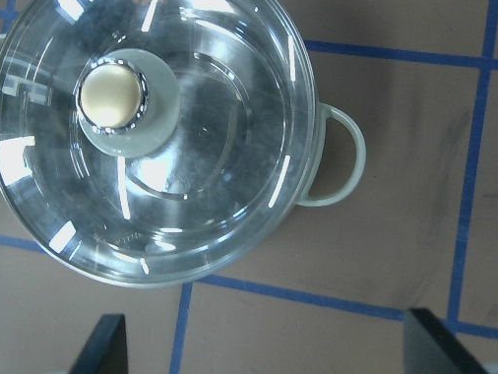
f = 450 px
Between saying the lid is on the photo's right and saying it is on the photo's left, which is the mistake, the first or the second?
The first.

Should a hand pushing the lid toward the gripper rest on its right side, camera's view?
No.

